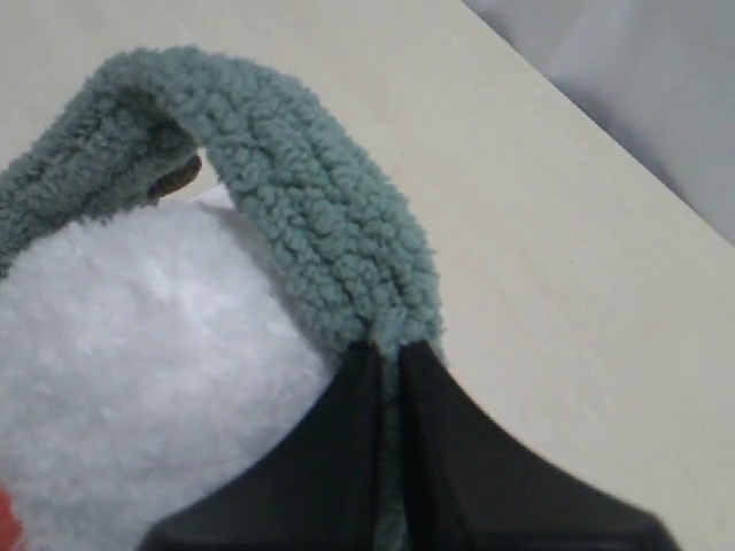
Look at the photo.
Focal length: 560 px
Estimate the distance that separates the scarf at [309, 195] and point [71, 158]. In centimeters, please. The real-world distance between the scarf at [309, 195] and point [71, 158] is approximately 6.5 centimeters.
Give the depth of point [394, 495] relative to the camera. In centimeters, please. The camera sees point [394, 495] at a depth of 11.4 centimeters.
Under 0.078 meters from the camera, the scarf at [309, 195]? Nope
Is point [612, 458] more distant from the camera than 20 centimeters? Yep
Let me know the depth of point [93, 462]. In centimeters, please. The z-distance from the camera to point [93, 462] is 10.8 centimeters.
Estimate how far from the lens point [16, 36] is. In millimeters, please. In camera coordinates, point [16, 36] has a depth of 366 millimeters.
